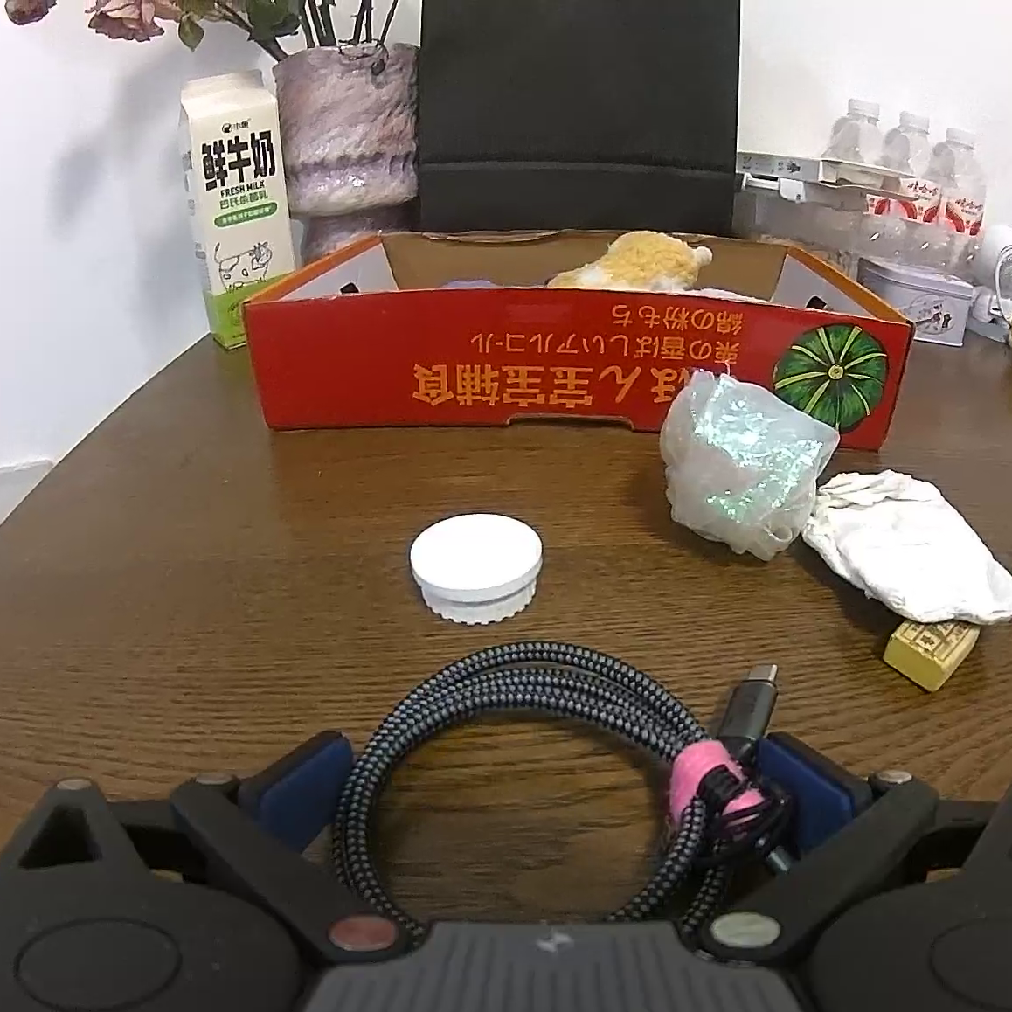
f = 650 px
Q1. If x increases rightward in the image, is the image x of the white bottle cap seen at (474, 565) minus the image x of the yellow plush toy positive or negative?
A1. Negative.

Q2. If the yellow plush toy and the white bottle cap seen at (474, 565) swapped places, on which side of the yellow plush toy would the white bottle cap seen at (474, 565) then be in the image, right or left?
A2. Right.

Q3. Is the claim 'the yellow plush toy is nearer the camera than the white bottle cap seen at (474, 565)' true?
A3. No.

